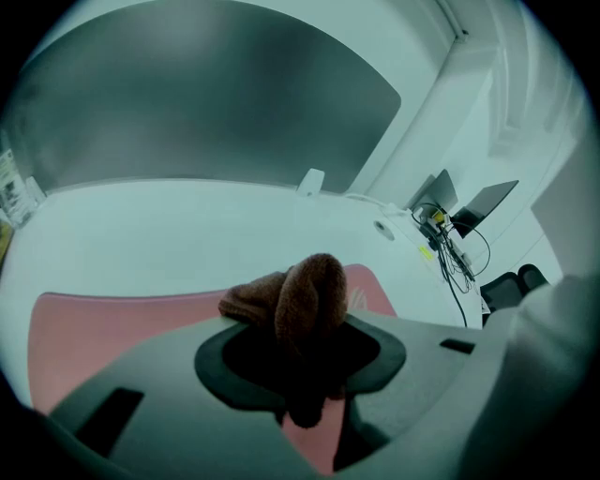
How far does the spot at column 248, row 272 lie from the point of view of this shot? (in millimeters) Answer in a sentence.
That's 136 millimeters.
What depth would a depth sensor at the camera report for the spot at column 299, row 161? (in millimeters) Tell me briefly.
Roughly 219 millimeters from the viewpoint.
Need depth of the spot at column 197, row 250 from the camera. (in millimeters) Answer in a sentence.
It's roughly 127 millimeters from the lens.
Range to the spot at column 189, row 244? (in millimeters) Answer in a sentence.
That's 127 millimeters.
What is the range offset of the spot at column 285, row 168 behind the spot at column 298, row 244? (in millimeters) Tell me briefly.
36 millimeters, approximately.
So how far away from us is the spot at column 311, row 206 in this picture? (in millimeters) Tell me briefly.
Estimated at 257 millimeters.
